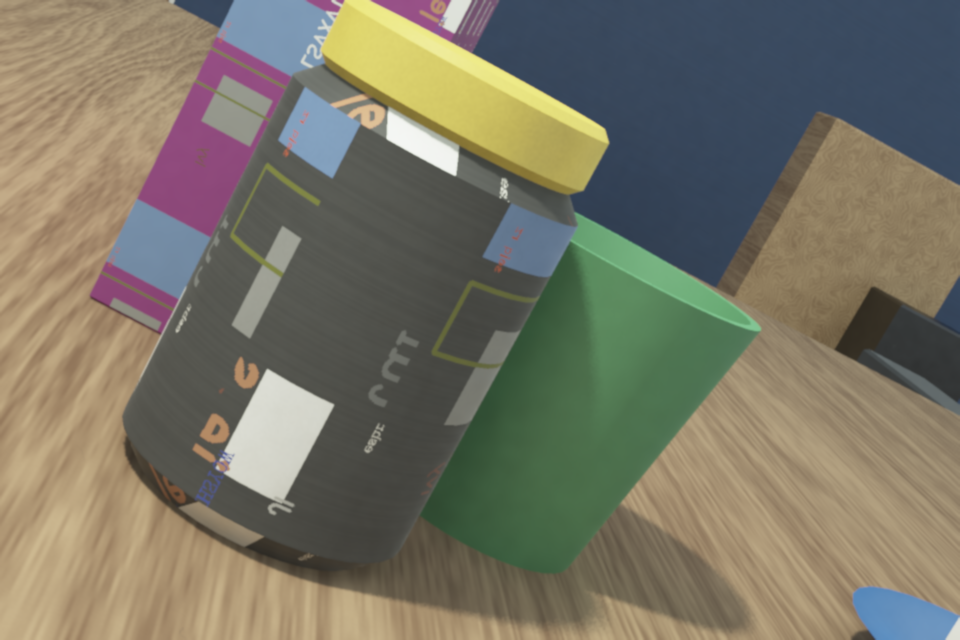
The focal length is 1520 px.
Input: Along the viewing direction, how far away is the spot at x=562, y=340, in centimetres? Round it.
Output: ~36 centimetres
Input: Distance of the cup at x=585, y=401 from the lens, in centimetres? Round it.
Output: ~36 centimetres
Input: Need to know the nearer one: the jar at x=359, y=294 or the spot at x=687, y=342.
Output: the jar at x=359, y=294
Input: i need the depth for the spot at x=160, y=482
Use centimetres. Round it.
Output: ~31 centimetres
Input: distance the jar at x=359, y=294 and the cup at x=585, y=401
Use centimetres. Round it.
Output: ~9 centimetres
Input: please estimate depth for the spot at x=929, y=102
Use centimetres. Round it.
Output: ~321 centimetres
Input: How far off is the spot at x=439, y=28 from whoever took this picture, in centimetres? Round it.
Output: ~39 centimetres
Input: How far is the spot at x=469, y=67 from me, looking through this camera, in centimetres? Round it.
Output: ~29 centimetres
